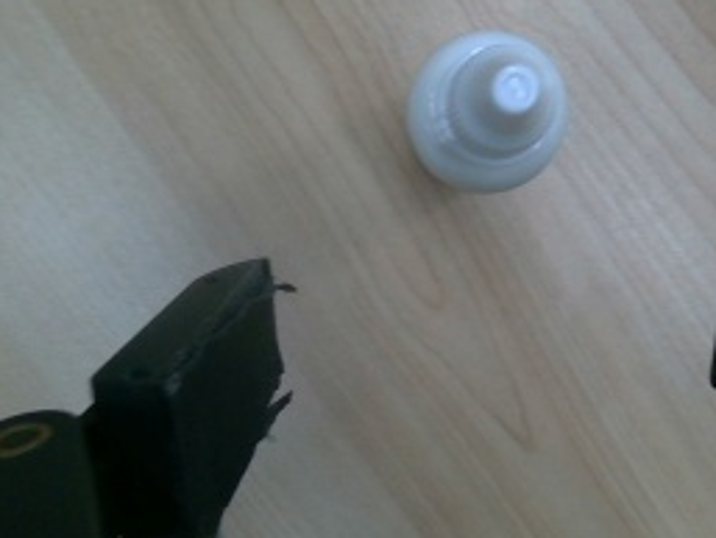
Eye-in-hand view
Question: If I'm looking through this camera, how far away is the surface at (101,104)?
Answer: 0.17 m

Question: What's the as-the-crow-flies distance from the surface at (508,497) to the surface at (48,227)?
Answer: 0.15 m

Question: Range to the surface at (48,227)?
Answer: 0.17 m

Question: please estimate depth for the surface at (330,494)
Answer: 0.18 m

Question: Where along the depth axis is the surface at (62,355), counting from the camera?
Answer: 0.18 m

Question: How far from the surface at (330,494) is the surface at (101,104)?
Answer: 0.12 m

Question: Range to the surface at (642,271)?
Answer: 0.16 m

